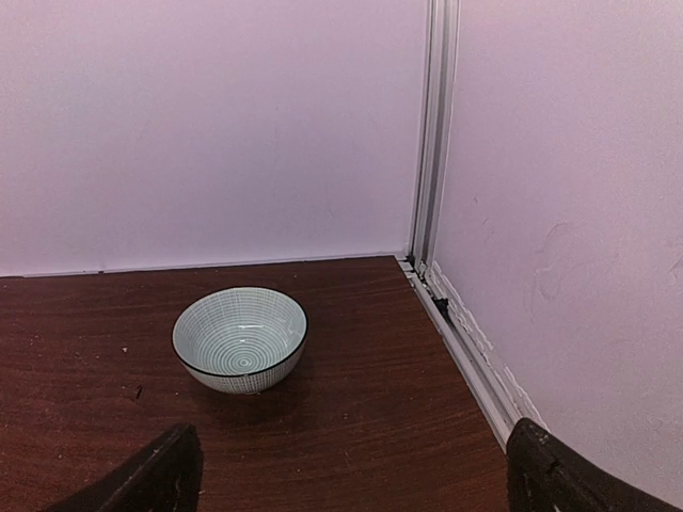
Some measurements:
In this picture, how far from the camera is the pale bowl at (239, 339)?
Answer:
30.9 centimeters
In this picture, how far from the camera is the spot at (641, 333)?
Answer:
18.5 centimeters
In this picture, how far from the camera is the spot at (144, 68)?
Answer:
35.7 centimeters
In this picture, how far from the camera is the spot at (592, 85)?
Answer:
20.6 centimeters
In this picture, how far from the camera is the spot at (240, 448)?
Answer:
24.0 centimeters
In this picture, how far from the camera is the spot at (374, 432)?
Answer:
26.1 centimeters
